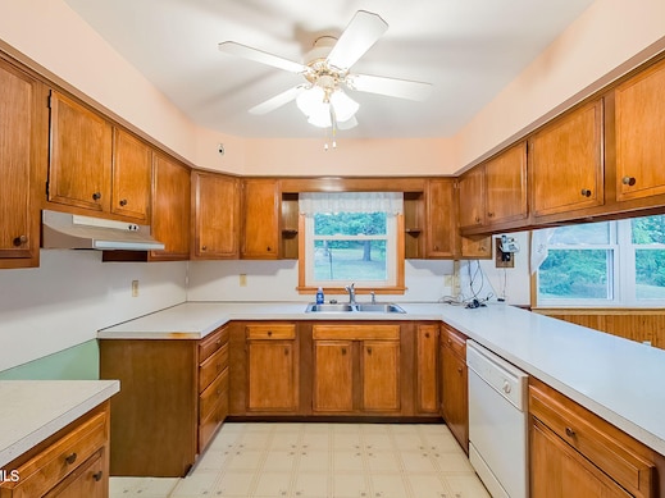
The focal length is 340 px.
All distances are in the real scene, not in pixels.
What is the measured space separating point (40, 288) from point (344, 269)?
236 cm

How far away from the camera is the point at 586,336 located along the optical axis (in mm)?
1950

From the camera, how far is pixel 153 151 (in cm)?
226

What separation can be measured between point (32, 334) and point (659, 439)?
7.89 ft

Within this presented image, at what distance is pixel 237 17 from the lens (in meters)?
1.49

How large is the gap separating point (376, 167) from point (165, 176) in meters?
1.74

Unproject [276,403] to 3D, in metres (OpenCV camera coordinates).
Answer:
(-0.46, 1.26, 2.72)

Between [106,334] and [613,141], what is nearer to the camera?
[613,141]

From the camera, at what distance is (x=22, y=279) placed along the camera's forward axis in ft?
5.06

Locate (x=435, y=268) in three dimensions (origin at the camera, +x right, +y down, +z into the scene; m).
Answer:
(1.00, 0.19, 3.33)

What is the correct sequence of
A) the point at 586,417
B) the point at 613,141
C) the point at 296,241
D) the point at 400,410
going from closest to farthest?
the point at 586,417, the point at 613,141, the point at 400,410, the point at 296,241

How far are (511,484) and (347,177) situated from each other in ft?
7.95

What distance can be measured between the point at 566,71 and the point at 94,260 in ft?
9.02

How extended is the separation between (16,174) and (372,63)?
170 centimetres

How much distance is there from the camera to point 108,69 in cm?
169

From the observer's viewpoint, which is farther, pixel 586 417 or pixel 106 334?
pixel 106 334

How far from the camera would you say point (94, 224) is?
5.21ft

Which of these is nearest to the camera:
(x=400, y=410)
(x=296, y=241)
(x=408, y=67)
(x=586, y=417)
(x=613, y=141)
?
(x=586, y=417)

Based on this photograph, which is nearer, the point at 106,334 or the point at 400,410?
the point at 106,334

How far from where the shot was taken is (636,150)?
1.34 meters

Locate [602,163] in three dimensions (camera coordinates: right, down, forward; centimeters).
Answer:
(119, -38, 151)

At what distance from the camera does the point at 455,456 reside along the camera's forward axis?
7.56 ft

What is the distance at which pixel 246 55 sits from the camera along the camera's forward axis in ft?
4.64
